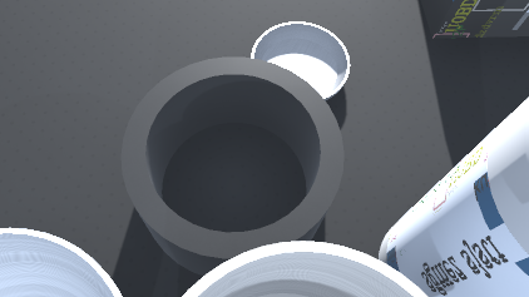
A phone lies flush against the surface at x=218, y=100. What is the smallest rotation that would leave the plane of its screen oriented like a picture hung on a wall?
Around 0°.
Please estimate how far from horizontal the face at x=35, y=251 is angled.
Around 70°.
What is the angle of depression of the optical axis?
Around 64°.
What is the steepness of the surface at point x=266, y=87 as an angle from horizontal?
Around 89°.
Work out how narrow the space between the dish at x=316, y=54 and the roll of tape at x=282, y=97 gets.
Around 0.2 inches.
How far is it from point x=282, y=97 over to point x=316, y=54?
Around 2.8 inches.
